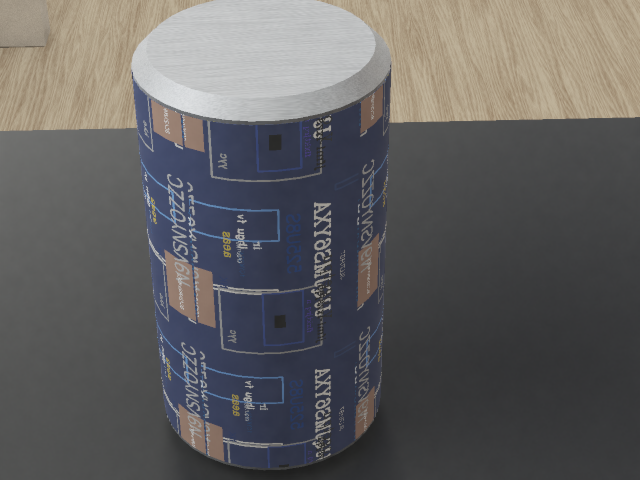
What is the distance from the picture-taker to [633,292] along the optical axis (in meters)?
0.44

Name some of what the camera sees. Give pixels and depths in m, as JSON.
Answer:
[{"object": "can", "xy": [266, 224], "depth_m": 0.315}]

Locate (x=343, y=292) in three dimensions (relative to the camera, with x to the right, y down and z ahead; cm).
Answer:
(0.6, 1.4, 33.6)

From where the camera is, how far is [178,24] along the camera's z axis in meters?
0.33

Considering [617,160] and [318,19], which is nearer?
[318,19]

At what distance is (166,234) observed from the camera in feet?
1.08

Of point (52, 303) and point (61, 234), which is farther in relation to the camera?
point (61, 234)

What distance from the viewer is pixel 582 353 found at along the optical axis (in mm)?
411

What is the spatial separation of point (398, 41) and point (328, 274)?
1.69m

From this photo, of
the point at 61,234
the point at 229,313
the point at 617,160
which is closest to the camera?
the point at 229,313

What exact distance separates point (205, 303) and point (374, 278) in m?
0.05

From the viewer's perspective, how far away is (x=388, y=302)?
1.422 ft

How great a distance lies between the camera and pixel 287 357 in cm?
34.0

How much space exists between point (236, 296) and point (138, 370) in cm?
8.9

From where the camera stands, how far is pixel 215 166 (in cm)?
30.7

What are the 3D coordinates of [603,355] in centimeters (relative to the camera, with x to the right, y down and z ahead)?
(9.1, 3.7, 41.0)

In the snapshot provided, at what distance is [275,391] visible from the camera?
34.6cm

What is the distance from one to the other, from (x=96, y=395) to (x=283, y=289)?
0.321 ft
